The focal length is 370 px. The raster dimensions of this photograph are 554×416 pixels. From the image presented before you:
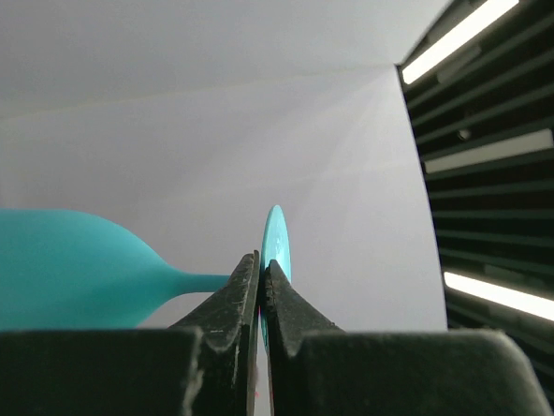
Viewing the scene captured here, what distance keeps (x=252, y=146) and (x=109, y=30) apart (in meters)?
0.374

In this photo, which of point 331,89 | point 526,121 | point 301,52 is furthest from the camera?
point 526,121

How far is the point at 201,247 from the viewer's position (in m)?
0.822

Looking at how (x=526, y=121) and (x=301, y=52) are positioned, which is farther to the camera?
(x=526, y=121)

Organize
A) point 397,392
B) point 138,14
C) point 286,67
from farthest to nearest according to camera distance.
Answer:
point 286,67, point 138,14, point 397,392

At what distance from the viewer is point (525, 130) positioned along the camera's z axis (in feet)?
6.116

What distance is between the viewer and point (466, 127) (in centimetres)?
227.2

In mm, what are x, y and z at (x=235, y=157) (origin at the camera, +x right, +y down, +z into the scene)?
(-96, -115, 843)

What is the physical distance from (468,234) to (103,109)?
7.630 ft

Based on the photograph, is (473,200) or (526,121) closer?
(526,121)

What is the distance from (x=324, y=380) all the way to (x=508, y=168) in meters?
2.372

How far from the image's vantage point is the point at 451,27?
2.255 m

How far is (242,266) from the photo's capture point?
125 millimetres

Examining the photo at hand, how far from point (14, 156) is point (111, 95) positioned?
0.265m

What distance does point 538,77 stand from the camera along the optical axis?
5.894ft

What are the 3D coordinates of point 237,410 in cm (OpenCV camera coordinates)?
(-0.7, 3.4, 6.1)

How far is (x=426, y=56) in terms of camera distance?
250.1cm

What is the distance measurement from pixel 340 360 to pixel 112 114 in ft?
3.016

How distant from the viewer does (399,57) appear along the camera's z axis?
85.7 cm

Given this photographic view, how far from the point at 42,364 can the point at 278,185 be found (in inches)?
32.01

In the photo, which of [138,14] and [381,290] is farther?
[381,290]

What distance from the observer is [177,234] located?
2.691 ft

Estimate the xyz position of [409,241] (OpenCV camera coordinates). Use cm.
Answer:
(30.5, 7.7, 85.0)
